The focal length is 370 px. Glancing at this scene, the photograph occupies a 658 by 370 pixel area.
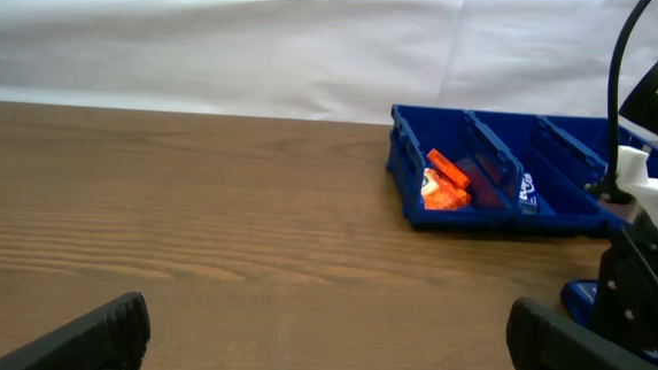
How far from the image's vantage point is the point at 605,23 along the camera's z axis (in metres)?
0.54

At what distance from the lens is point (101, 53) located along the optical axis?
1.786ft

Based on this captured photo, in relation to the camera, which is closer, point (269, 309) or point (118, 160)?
point (269, 309)

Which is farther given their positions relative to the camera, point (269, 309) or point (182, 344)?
point (269, 309)

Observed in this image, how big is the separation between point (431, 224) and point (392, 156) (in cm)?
11.4

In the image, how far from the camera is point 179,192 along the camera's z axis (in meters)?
0.41

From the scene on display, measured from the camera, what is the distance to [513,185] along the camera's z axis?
367mm

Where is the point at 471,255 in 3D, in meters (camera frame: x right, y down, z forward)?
(0.141, 0.070, 0.371)

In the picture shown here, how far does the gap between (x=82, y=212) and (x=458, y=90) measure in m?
0.53

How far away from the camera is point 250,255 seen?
345mm

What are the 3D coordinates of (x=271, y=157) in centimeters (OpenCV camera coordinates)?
(-7.8, -3.6, 50.2)

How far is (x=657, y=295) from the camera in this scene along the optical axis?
0.22m

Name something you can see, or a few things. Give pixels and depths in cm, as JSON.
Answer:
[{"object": "tray", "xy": [512, 208], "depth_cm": 36.6}, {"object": "orange candies", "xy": [443, 180], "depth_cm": 42.4}]

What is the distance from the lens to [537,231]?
0.41 metres

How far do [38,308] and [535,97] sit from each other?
2.223 feet

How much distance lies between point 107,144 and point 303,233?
0.31m

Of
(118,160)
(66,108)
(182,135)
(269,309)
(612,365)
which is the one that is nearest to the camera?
(612,365)

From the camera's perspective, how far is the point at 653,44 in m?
0.56
